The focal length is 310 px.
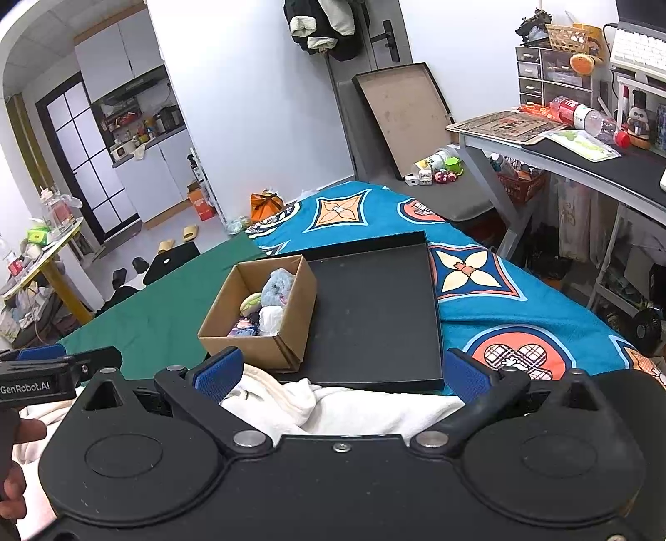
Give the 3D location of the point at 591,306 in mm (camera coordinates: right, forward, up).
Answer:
(743, 699, -93)

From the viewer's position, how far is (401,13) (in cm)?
91.9

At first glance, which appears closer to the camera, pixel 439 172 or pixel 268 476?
pixel 268 476

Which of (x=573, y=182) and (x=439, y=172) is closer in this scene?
(x=573, y=182)

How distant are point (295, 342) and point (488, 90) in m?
1.014

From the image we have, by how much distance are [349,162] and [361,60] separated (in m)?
0.777

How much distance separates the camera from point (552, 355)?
1.257 feet

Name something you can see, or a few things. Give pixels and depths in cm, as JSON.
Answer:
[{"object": "box", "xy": [258, 346], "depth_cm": 44.3}]

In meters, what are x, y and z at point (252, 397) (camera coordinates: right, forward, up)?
(-0.129, 0.412, -0.177)

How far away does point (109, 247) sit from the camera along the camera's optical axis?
105.88 inches

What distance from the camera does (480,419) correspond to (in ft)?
0.204

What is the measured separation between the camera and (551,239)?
833 mm

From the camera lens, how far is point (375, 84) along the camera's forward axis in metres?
0.961

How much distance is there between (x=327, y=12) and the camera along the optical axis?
1.034 meters

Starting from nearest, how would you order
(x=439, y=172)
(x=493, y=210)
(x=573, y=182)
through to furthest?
(x=573, y=182) < (x=493, y=210) < (x=439, y=172)

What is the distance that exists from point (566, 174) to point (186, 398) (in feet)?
1.789

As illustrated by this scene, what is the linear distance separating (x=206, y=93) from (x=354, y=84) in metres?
1.005

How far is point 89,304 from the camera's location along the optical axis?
1.553 meters
